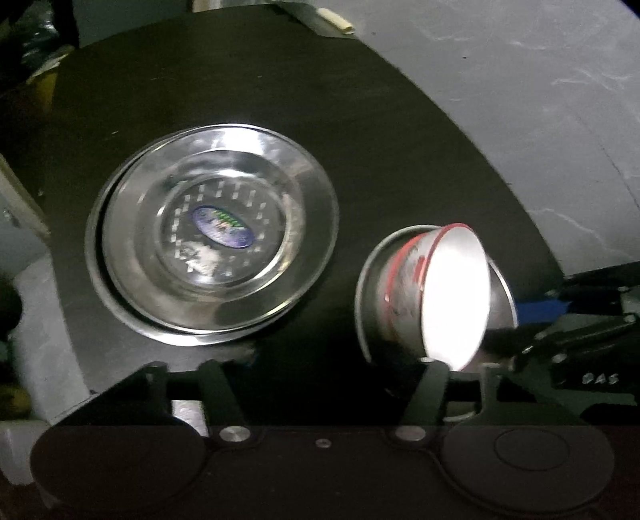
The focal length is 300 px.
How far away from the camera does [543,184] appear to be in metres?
0.293

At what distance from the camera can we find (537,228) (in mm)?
319

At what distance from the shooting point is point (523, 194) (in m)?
0.326

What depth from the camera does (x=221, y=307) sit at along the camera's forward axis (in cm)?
17.2

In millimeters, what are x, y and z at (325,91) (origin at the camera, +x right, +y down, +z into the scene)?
(1, -211, 303)

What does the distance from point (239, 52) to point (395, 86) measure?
0.218 meters

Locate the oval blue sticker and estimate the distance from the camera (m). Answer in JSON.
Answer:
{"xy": [223, 227], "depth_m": 0.200}

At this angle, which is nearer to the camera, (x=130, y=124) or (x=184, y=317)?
(x=184, y=317)

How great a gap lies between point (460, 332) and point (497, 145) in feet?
0.968

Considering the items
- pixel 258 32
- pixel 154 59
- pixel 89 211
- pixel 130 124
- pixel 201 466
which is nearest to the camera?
pixel 201 466

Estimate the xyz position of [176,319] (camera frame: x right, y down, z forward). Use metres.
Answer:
(-0.086, 0.027, 0.155)

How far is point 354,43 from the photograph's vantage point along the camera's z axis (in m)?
0.384

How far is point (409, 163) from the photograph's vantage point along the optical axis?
28.6cm

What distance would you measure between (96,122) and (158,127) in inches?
3.32

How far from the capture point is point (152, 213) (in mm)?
184

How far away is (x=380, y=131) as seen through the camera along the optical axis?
296mm

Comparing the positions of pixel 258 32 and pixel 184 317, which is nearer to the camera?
pixel 184 317

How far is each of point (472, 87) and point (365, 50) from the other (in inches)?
7.37
